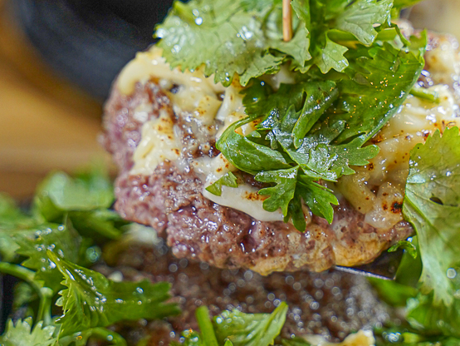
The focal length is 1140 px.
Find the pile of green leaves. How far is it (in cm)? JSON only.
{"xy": [313, 88], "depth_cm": 25.6}
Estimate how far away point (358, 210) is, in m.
0.260
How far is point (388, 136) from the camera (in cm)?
26.0
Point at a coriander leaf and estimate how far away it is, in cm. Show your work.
Pixel: (444, 201)
Endpoints: (434, 301), (456, 128)
Span in the image = √((456 - 434)² + (301 - 128)²) = 174 px
True span ≈ 4.0 cm
Distance from the camera = focal length × true span / span in the image = 1140 × 4.0 / 174 = 26.2 cm
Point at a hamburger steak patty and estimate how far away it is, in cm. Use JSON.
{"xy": [239, 228], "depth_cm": 25.8}
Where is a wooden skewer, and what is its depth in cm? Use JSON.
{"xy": [286, 14], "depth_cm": 26.4}
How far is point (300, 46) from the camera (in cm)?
26.0
